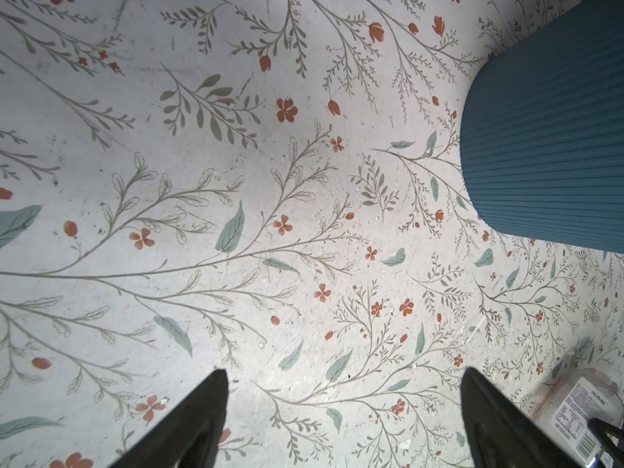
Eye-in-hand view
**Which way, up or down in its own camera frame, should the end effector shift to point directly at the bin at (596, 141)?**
I'd say up.

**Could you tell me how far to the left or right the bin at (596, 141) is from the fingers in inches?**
From here, 6.8 in to the right.

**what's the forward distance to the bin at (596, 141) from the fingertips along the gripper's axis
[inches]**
Around 4.7 in to go.

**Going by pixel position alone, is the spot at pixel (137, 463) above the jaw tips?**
No.

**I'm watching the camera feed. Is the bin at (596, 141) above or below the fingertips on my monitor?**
In the picture, the bin at (596, 141) is above the fingertips.

